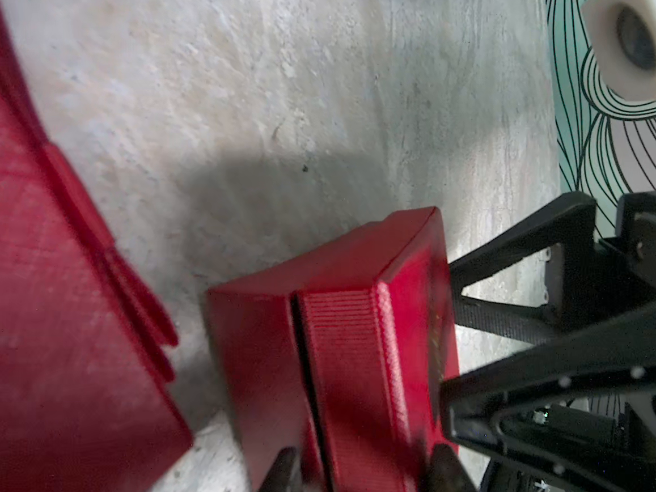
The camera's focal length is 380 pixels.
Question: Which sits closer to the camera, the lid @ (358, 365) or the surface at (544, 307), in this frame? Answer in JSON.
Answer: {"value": "lid @ (358, 365)"}

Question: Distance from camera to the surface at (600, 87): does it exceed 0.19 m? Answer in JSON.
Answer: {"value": true}

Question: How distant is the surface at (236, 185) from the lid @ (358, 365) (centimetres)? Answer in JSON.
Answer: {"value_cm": 6.6}

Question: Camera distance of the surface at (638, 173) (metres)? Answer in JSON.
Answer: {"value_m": 0.465}

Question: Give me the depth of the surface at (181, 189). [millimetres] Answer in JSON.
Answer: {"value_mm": 106}

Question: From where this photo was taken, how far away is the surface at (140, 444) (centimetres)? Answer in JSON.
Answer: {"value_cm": 6.6}

